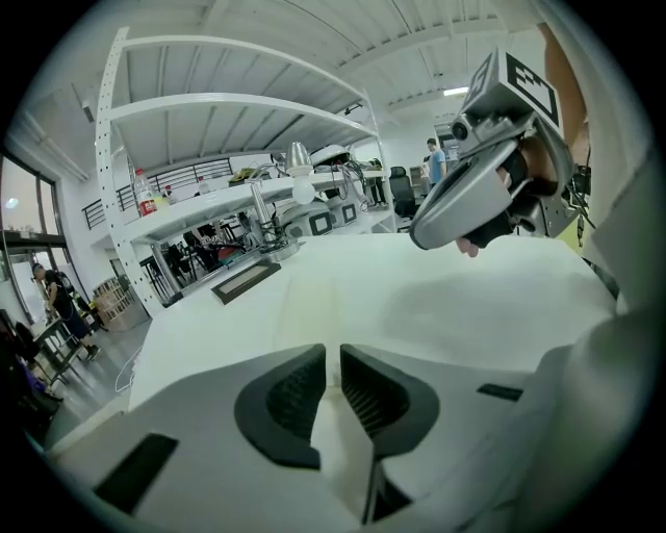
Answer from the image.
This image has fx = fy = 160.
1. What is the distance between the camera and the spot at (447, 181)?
About 0.116 m.
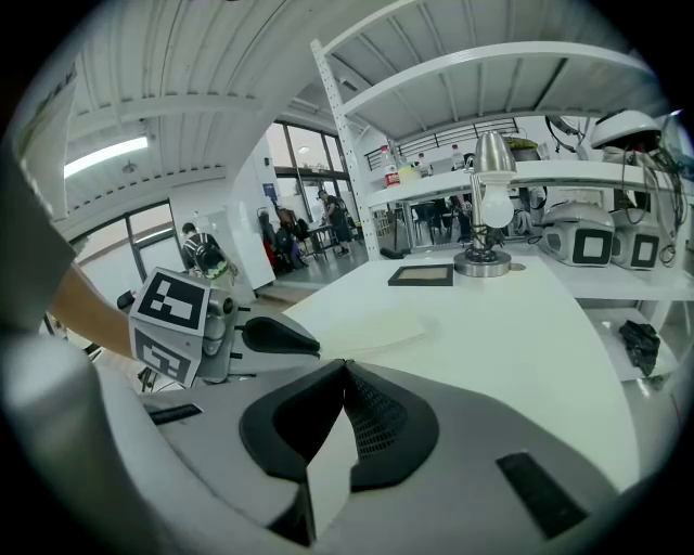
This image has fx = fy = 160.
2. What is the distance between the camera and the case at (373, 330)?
About 0.238 m.
